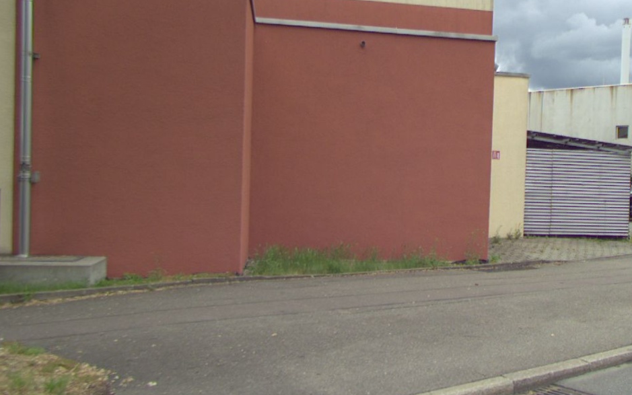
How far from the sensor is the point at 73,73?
9.06m

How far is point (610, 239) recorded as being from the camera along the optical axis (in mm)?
15548

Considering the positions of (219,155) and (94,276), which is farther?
(219,155)

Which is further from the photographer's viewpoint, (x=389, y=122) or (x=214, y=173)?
(x=389, y=122)

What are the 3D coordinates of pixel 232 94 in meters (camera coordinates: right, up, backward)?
(-1.09, 1.32, -9.16)

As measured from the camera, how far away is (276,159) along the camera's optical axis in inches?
462

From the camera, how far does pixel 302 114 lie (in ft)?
38.4

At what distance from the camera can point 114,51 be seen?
9087mm

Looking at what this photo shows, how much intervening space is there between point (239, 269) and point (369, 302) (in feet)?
7.28

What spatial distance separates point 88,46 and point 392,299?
497 cm

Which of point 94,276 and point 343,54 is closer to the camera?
point 94,276

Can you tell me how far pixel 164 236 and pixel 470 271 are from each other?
15.6ft

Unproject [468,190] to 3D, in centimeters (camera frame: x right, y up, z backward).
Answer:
(278, 12, -1190)

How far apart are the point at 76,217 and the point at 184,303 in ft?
8.26

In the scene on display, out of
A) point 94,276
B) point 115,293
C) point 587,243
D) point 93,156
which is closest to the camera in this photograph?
point 115,293

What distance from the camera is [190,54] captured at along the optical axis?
358 inches

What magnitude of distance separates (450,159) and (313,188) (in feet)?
8.21

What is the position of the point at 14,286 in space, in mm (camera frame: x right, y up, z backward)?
(-3271, -948, -7884)

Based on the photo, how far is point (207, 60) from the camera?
9.11m

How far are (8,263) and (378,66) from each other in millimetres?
6483

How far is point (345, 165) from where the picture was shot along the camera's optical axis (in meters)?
11.8

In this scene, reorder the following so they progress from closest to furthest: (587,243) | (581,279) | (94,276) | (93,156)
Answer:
(94,276) < (93,156) < (581,279) < (587,243)

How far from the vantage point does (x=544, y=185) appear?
1568 cm
